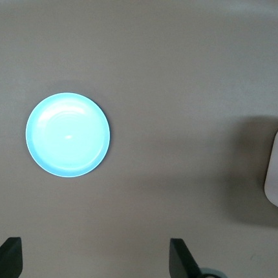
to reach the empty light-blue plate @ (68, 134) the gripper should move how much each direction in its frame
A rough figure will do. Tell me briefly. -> Travel 9 centimeters to the left, 8 centimeters up and 41 centimeters forward.
